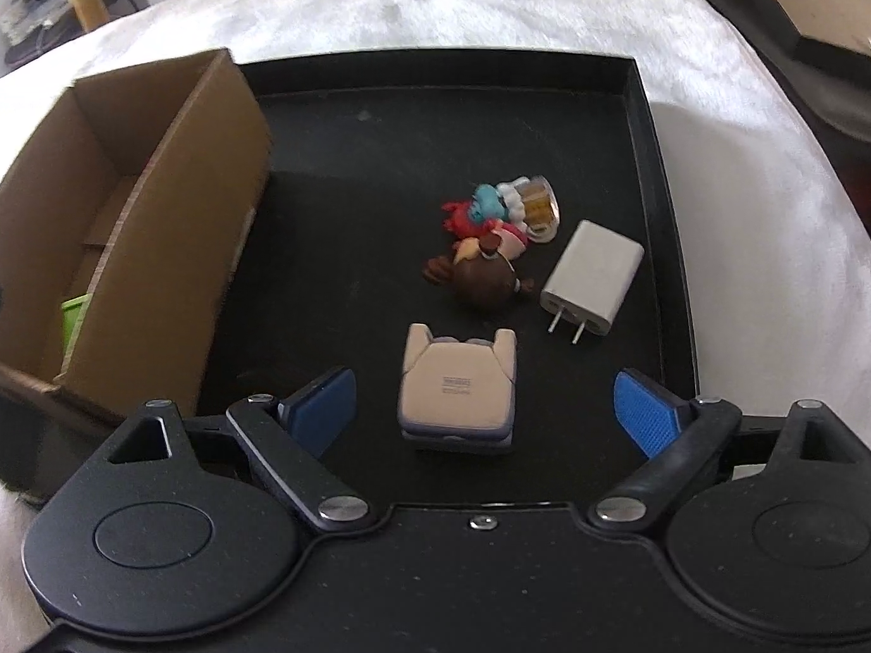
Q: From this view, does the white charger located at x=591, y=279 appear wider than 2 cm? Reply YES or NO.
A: YES
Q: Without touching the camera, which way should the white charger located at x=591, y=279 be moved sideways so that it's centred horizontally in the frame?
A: left
